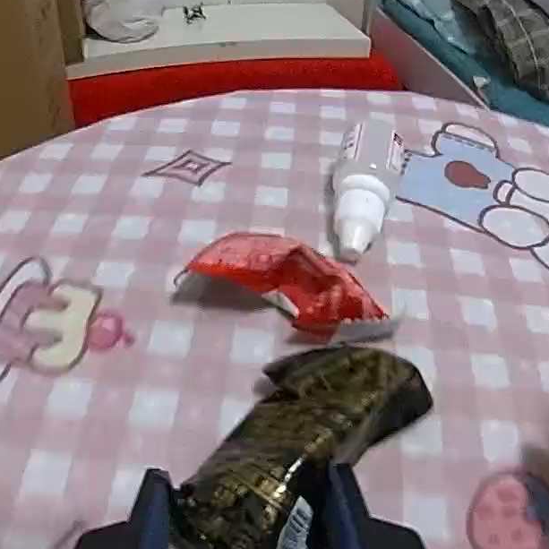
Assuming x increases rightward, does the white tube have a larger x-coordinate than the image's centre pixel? yes
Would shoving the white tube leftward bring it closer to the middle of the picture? yes
